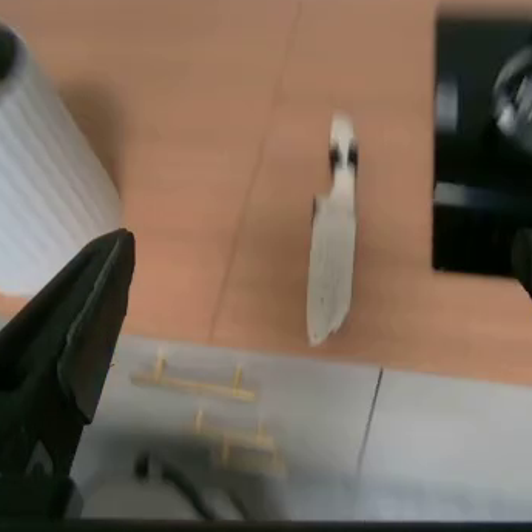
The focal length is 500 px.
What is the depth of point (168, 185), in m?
0.505
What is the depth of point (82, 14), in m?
0.672
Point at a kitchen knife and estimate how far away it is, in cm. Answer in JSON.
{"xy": [329, 255], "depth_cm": 43.6}
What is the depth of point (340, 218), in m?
0.456
